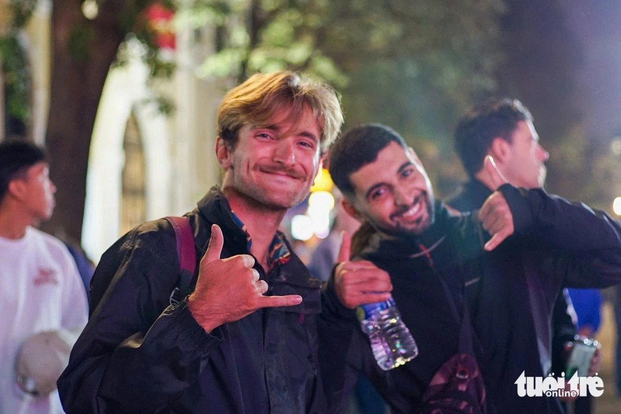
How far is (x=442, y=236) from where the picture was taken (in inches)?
132

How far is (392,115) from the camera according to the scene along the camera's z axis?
19562 millimetres

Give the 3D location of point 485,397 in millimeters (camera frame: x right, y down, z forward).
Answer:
(683, 741, 2920)

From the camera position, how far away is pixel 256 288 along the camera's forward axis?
7.58 ft

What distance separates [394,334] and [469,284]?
40cm

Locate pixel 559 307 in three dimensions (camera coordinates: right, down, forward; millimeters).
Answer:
(1275, 515, 3844)

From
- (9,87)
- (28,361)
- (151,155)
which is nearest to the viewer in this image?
(28,361)

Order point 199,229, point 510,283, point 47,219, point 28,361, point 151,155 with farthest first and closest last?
1. point 151,155
2. point 47,219
3. point 28,361
4. point 510,283
5. point 199,229

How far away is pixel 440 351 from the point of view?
3.07 metres

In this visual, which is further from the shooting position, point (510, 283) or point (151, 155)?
point (151, 155)

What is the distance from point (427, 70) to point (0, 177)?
1442cm

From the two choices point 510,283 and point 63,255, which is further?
point 63,255

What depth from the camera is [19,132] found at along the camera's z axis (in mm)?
13156

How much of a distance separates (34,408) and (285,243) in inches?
74.1

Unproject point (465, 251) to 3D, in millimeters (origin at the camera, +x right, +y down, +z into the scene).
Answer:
(679, 193, 3287)

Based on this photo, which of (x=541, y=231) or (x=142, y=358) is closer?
(x=142, y=358)

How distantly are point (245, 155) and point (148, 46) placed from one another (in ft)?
16.9

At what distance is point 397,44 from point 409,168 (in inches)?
563

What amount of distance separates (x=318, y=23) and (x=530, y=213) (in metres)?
13.5

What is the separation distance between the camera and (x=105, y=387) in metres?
2.27

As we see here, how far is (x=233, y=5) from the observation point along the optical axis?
1425cm

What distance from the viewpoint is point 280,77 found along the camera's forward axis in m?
2.90

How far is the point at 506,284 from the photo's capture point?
124 inches
